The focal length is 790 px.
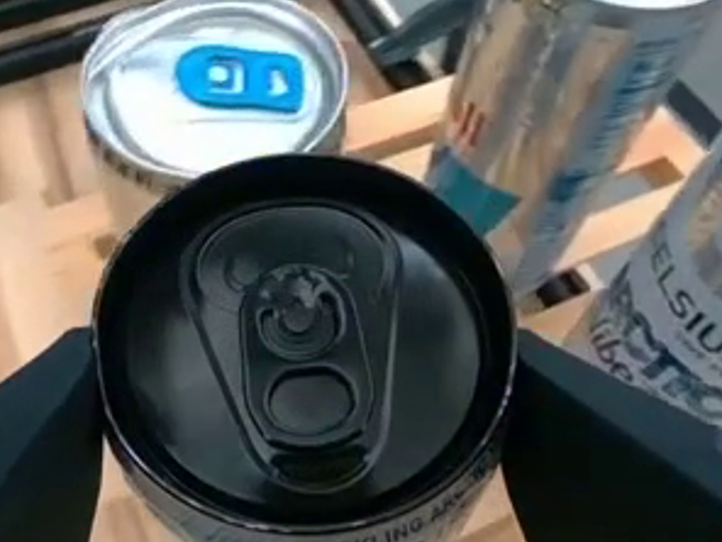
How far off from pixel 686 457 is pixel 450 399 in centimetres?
2.9

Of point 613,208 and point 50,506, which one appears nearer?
point 50,506

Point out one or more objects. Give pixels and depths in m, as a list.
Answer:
- black-topped silver can (301, 355): 0.096 m

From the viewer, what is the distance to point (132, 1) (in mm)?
587

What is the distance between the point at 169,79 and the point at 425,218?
0.069 m

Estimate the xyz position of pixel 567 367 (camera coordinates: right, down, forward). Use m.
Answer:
(0.023, 0.011, 0.097)

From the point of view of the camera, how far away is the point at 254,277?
102 millimetres

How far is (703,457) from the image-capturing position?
0.076 m

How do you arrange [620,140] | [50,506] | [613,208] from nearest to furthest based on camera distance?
[50,506], [620,140], [613,208]

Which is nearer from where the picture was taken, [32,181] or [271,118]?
[271,118]

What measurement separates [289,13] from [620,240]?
7.57 inches

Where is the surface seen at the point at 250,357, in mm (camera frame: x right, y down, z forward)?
(-13, 10, 94)

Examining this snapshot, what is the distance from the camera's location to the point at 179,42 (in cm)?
15.6

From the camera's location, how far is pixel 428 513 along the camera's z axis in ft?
0.308

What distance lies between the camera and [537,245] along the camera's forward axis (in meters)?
0.256

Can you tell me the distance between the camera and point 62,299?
45.3 centimetres

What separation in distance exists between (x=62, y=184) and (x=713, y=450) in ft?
1.572

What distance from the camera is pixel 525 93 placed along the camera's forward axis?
7.98 inches
